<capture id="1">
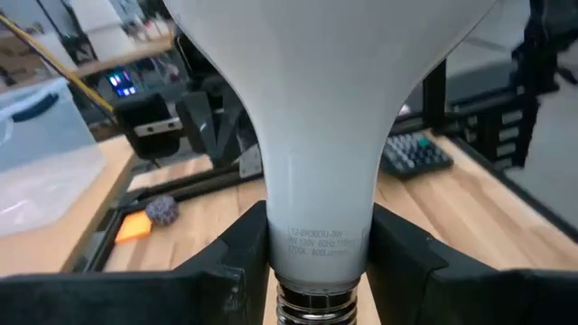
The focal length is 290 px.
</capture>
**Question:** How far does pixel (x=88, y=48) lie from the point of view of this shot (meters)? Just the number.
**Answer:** 2.18

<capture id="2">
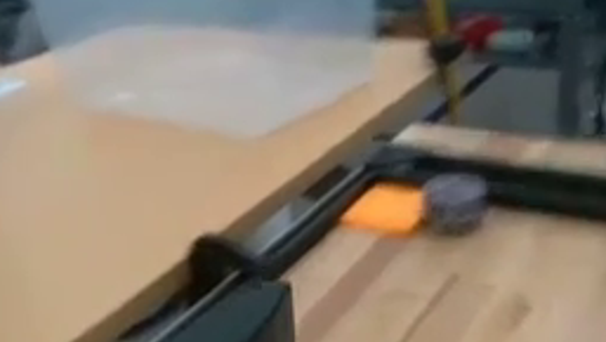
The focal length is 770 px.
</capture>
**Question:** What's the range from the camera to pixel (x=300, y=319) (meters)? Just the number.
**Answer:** 0.64

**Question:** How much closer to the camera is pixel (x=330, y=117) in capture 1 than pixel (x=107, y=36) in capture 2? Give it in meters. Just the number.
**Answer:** 1.01

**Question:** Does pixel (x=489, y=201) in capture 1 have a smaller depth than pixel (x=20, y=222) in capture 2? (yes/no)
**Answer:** yes

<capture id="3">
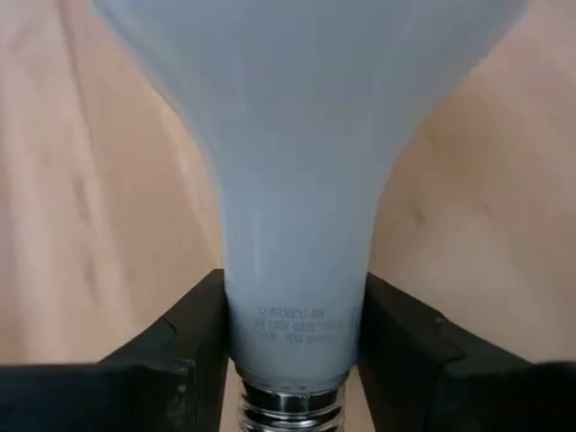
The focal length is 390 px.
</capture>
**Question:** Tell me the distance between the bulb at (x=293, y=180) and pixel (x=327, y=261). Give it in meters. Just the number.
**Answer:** 0.02

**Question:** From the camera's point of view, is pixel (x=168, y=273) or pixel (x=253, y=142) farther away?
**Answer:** pixel (x=168, y=273)

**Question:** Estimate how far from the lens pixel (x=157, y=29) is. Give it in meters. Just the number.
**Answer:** 0.06

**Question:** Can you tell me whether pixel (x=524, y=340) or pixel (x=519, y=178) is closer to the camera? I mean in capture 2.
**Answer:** pixel (x=524, y=340)

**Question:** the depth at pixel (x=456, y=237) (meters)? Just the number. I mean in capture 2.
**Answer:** 0.73

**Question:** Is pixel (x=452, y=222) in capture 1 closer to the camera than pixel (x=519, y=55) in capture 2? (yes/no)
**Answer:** yes

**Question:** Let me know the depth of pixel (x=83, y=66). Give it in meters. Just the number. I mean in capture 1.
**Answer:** 2.16

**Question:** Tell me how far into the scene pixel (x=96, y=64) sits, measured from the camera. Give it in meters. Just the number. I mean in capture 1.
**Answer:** 2.16

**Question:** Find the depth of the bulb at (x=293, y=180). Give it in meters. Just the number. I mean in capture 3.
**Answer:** 0.07

